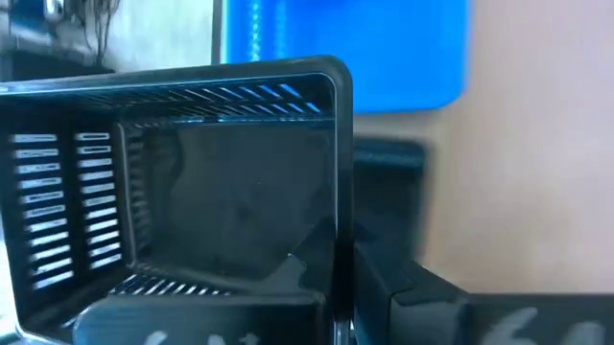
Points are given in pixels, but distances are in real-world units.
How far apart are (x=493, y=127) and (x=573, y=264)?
115 mm

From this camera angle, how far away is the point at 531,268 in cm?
23.8

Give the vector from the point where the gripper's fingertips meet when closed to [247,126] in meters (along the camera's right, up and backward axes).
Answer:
(-0.045, 0.046, -0.067)

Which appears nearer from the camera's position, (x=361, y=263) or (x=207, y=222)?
(x=361, y=263)

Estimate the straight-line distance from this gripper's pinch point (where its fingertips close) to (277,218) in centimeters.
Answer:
7.0

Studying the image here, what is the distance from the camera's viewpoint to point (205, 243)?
19.0 centimetres

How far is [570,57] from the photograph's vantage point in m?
0.22

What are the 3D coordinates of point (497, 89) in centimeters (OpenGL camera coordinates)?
(15.3, 7.0, -25.1)

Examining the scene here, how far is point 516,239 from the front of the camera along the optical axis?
0.24 m

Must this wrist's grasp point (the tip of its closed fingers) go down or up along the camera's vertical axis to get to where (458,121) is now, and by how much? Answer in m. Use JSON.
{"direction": "up", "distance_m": 0.066}

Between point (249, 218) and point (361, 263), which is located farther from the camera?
point (249, 218)

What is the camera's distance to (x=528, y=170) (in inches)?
9.42

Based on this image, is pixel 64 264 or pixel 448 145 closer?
pixel 64 264

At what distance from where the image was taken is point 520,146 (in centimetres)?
24.2

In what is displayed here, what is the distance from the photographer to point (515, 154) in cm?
24.4

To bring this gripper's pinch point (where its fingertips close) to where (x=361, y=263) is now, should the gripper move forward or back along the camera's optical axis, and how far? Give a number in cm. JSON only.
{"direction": "back", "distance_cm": 3.5}

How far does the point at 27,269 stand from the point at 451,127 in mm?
305

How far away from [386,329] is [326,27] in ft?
1.00

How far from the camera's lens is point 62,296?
17.1cm

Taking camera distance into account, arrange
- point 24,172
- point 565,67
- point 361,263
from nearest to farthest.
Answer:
point 361,263, point 24,172, point 565,67

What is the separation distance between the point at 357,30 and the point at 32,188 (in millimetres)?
272

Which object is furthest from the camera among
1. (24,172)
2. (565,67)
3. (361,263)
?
(565,67)

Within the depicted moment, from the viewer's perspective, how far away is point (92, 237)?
0.613ft

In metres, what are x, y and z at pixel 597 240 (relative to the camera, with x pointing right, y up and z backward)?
(0.202, -0.046, -0.216)

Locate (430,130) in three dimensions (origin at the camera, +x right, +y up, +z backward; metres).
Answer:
(0.108, 0.040, -0.279)

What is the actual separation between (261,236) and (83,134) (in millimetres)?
122

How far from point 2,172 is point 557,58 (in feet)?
1.15
